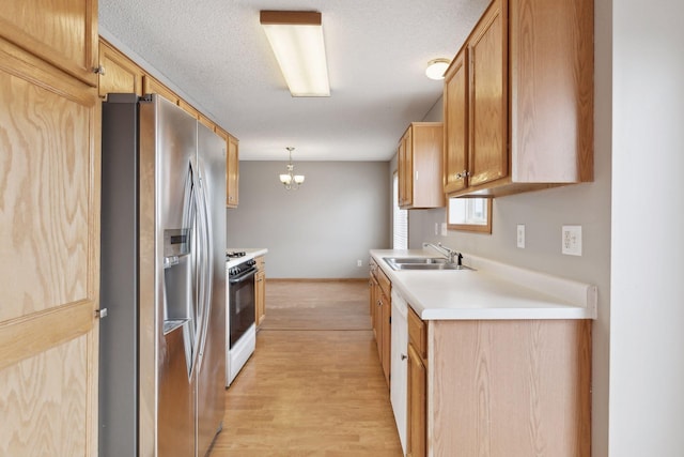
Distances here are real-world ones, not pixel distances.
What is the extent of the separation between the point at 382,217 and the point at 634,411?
6400 mm

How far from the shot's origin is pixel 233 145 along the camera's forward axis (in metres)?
4.10

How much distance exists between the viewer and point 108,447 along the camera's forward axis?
1439 millimetres

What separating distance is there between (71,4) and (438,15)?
1.79 metres

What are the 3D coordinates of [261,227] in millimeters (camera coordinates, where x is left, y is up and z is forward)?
(1679, 22, 7582)

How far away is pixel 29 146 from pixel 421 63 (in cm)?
253

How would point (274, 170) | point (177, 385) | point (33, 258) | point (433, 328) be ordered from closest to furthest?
1. point (33, 258)
2. point (433, 328)
3. point (177, 385)
4. point (274, 170)

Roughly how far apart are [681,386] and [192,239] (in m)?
1.94

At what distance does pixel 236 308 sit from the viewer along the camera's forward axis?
292 cm

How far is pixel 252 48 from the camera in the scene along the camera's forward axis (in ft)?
8.32

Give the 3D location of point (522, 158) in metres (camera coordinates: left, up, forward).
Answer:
(-0.65, 0.25, 1.32)

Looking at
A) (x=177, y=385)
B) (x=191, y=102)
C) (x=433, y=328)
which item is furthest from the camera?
(x=191, y=102)

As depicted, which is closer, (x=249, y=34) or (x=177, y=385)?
(x=177, y=385)

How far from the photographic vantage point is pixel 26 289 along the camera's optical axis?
3.36ft

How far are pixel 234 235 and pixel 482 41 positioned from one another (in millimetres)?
6708

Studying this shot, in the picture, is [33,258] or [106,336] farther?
[106,336]

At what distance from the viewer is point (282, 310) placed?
5.11m

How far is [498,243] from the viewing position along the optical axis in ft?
7.27

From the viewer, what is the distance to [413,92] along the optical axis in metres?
3.45

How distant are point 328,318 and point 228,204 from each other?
1912 mm

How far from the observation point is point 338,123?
4.61 metres

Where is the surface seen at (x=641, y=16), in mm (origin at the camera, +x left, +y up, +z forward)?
(-1005, 710, 1222)
